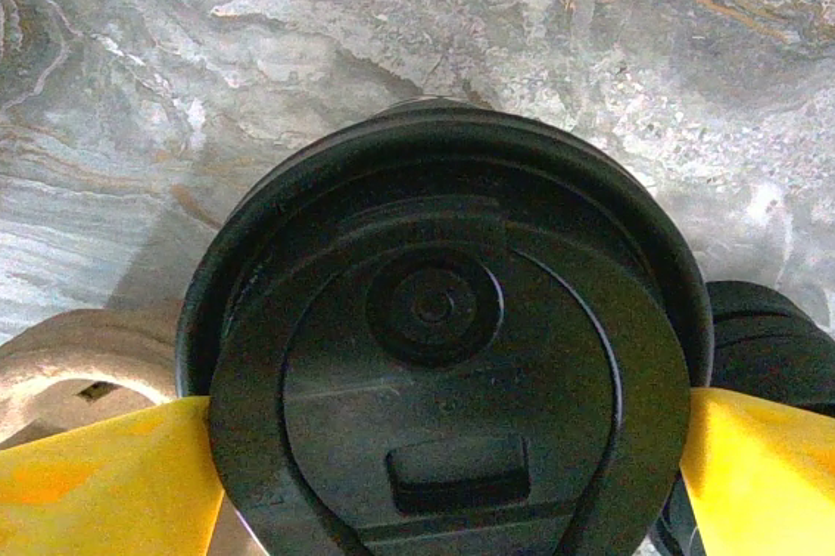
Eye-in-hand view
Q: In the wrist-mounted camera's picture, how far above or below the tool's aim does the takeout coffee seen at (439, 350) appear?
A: Up 1.8 cm.
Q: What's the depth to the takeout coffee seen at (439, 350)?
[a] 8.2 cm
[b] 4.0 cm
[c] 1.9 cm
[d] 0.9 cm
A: a
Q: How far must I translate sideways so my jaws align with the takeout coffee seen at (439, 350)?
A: Left 0.2 cm.
